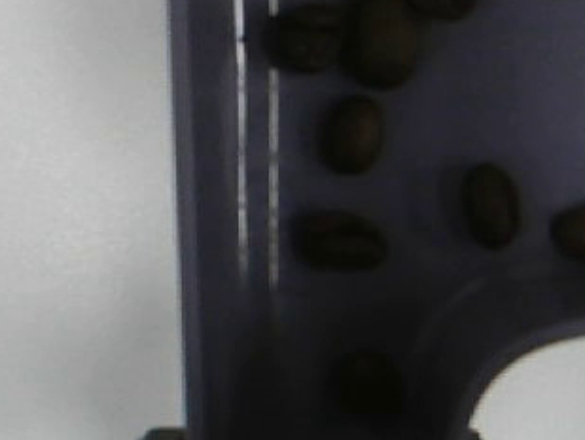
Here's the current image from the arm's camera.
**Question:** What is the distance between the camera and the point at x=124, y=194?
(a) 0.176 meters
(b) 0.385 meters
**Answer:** (a) 0.176 meters

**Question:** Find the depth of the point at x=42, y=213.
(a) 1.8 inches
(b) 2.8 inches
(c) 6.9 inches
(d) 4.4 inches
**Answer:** (c) 6.9 inches

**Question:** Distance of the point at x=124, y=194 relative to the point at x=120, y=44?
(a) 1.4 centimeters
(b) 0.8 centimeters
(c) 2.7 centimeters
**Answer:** (c) 2.7 centimeters

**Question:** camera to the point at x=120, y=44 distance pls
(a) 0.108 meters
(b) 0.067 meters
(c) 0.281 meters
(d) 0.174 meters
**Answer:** (d) 0.174 meters

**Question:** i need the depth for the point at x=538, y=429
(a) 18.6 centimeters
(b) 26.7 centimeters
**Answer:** (a) 18.6 centimeters

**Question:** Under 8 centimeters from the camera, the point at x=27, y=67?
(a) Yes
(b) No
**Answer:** (b) No

